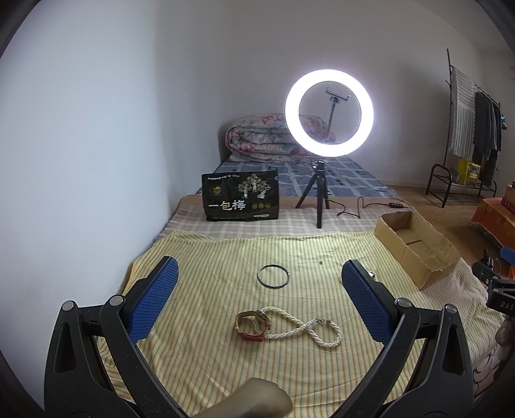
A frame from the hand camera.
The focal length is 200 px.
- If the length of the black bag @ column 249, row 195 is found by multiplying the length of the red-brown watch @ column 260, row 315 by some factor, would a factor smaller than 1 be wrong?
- Yes
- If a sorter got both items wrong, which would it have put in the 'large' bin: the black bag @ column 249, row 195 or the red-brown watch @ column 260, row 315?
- The red-brown watch
